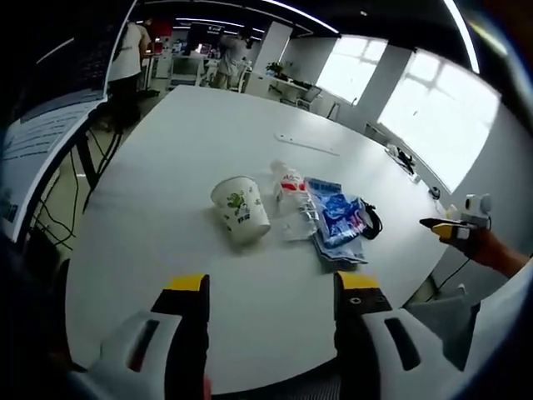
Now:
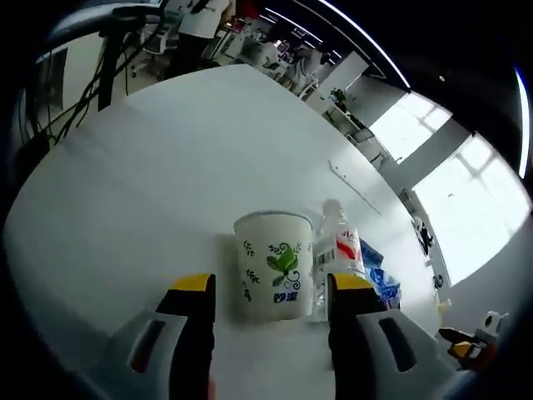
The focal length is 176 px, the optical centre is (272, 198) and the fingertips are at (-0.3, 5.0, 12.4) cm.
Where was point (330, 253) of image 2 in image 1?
[280, 193]
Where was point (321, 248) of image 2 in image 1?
[275, 193]
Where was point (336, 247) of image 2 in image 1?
[282, 187]
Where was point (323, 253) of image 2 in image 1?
[277, 195]
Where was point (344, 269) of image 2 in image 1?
[298, 202]
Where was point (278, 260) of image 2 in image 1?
[233, 203]
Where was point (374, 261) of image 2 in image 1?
[333, 190]
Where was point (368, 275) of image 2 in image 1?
[326, 201]
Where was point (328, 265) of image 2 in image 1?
[283, 201]
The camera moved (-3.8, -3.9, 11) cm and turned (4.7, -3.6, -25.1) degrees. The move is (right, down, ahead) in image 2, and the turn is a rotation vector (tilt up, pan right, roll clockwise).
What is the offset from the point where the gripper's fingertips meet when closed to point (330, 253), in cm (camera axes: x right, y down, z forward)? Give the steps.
In image 1: (280, 193)
Lens distortion: too large to triangulate
Estimated depth ≈ 18.9 cm
Right of the camera ≈ 6.7 cm
Down from the camera ≈ 6.4 cm
Offset = (right, down, depth) − fingertips = (6.7, 6.4, 18.9) − (-0.3, 5.0, 12.4) = (7.0, 1.4, 6.5) cm
Would the fingertips close on that exact spot? no
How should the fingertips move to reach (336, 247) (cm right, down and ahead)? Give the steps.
In image 1: (282, 187)
Lens distortion: too large to triangulate
Estimated depth ≈ 18.9 cm
Right of the camera ≈ 7.5 cm
Down from the camera ≈ 5.6 cm
Offset = (right, down, depth) − fingertips = (7.5, 5.6, 18.9) − (-0.3, 5.0, 12.4) = (7.8, 0.6, 6.5) cm
Would the fingertips close on that exact spot? no
